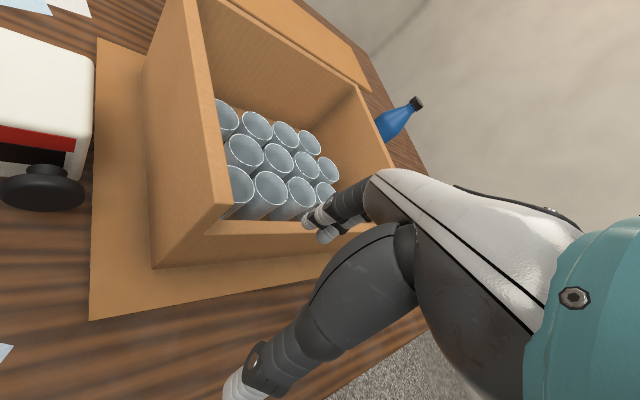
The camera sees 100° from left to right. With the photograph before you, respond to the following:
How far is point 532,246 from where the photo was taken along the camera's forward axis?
55 millimetres

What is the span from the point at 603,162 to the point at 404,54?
1.686 m

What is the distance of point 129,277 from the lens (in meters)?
0.272

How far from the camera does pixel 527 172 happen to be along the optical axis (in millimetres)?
1773

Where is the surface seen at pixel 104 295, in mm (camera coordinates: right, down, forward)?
(-203, 90, 253)

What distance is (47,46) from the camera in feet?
0.793

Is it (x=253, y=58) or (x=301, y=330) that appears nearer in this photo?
(x=301, y=330)

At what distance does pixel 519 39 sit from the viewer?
1.859 metres

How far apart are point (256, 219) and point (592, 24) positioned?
237.5cm

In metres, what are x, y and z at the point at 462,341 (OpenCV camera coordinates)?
(0.031, 0.031, 0.059)

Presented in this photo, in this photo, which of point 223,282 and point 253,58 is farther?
point 253,58

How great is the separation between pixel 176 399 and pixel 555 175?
216.9 centimetres

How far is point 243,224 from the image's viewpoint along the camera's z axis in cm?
27.5

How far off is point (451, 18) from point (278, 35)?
245.9 centimetres

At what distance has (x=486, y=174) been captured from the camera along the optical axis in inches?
76.23

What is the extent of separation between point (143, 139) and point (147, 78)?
0.283ft

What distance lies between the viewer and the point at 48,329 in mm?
224

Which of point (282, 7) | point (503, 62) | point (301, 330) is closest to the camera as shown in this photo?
point (301, 330)

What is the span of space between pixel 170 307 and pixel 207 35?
0.347 metres

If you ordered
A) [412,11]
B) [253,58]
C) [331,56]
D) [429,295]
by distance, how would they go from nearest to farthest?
[429,295]
[253,58]
[331,56]
[412,11]

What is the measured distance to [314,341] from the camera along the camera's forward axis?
0.308 feet

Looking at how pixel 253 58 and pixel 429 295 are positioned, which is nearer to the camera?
pixel 429 295

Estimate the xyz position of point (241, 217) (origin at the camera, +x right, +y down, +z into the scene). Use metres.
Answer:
(-0.111, 0.025, 0.378)
